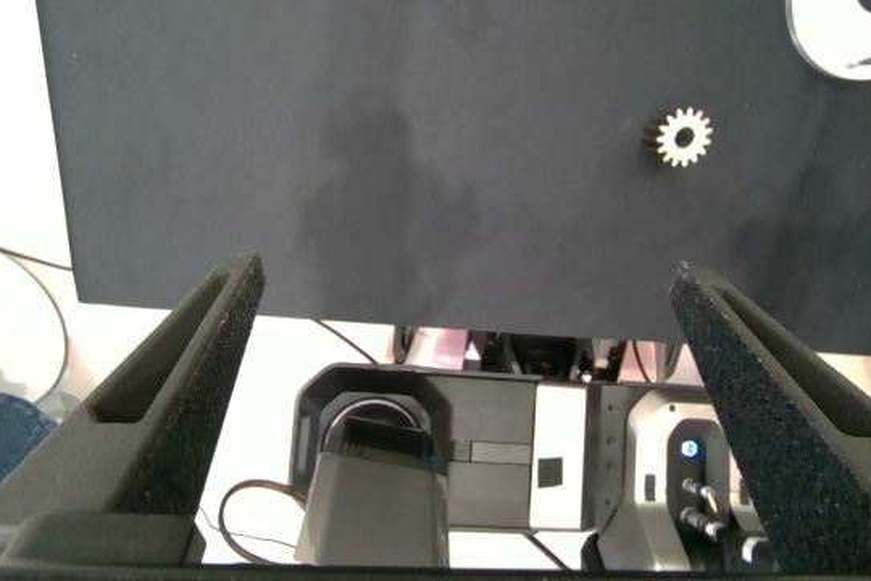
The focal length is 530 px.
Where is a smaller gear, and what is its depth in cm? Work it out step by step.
Location: (676, 137)
Edges: (664, 118), (701, 155)
Size in the image = √((701 − 664)² + (155 − 118)²) = 52 px
Actual size ≈ 4.0 cm
Depth = focal length × actual size ÷ size in the image = 530 × 4.0 ÷ 52 = 40.8 cm
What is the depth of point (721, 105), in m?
0.40
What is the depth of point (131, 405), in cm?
8.3
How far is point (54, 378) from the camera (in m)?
1.28
